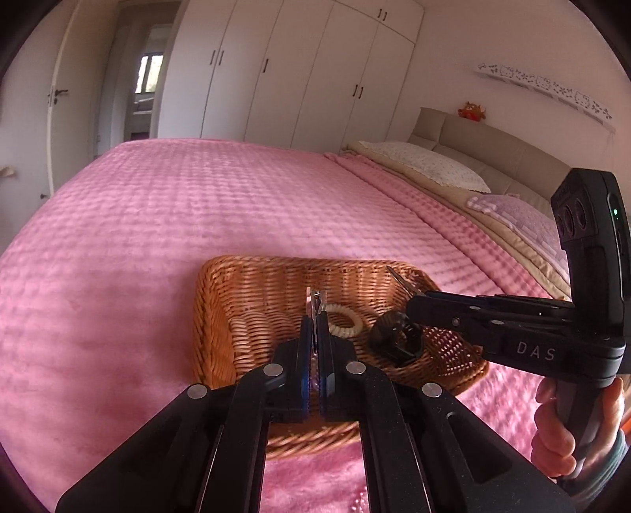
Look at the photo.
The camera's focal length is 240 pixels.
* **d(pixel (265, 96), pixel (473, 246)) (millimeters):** 1771
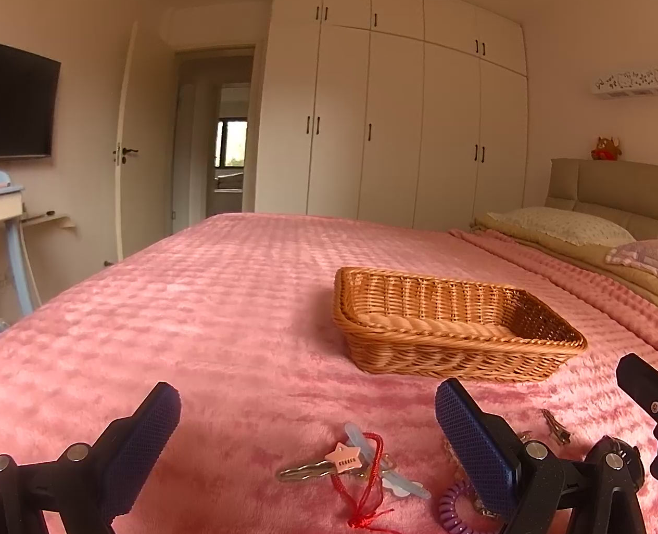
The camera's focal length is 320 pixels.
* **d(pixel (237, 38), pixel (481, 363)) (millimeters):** 3036
